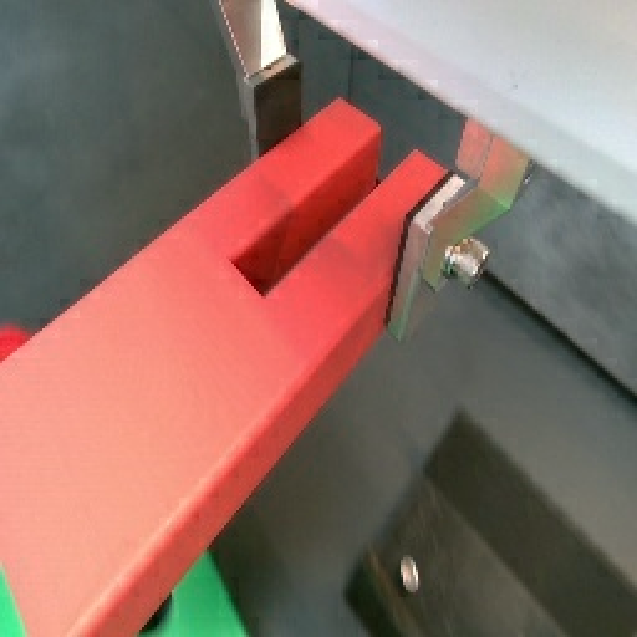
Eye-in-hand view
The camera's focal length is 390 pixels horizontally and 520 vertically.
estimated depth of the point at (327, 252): 13 cm
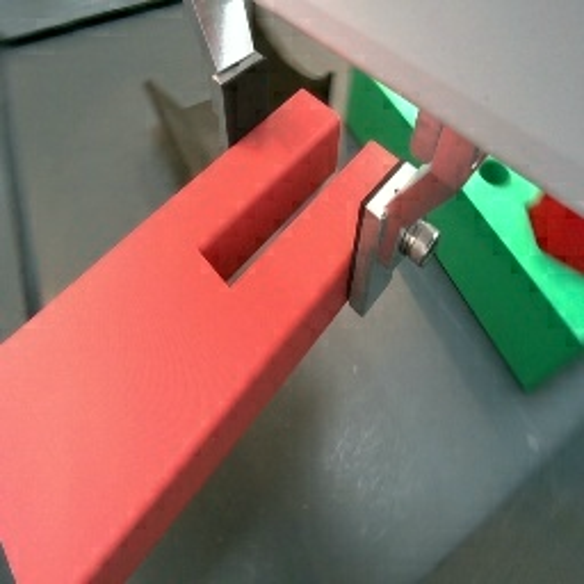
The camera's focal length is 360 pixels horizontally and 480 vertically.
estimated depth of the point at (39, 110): 33 cm
